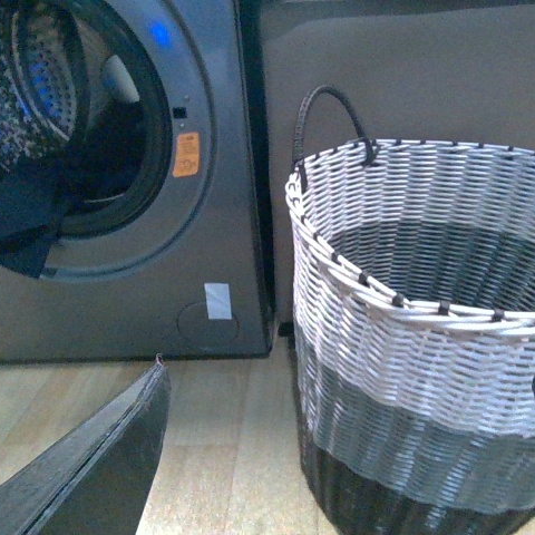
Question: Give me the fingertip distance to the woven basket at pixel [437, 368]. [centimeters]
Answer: 24.2 cm from the fingertips.

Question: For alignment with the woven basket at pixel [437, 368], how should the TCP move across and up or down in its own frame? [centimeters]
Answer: Move the gripper 8.8 cm right and 15.1 cm down.

